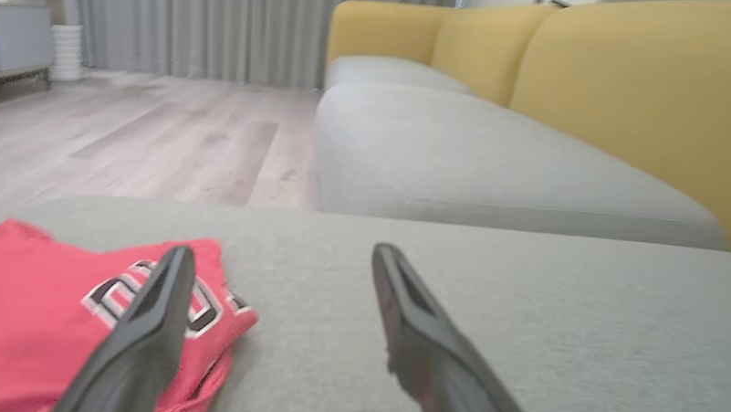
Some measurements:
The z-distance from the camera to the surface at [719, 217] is 0.85 m.
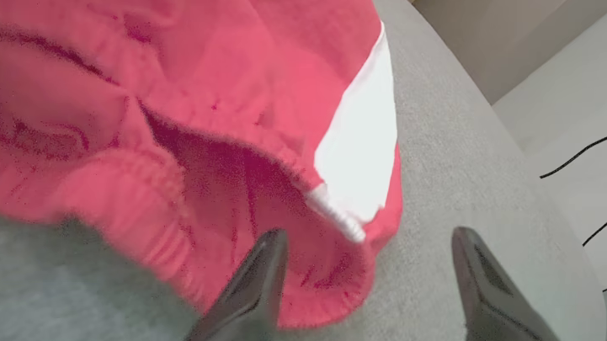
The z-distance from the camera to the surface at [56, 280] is 0.11 m.
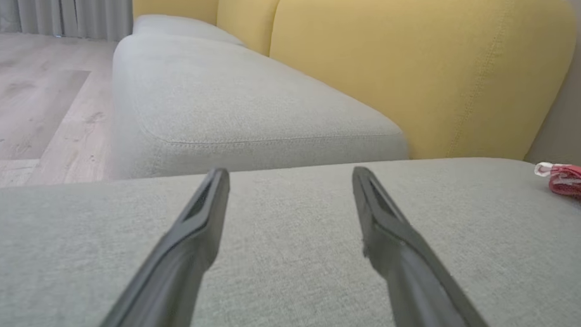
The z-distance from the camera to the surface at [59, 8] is 2.73 m.
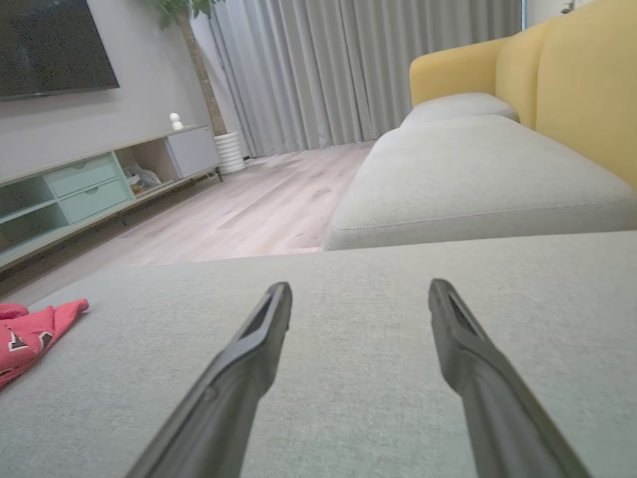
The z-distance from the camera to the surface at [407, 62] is 3.34 m.
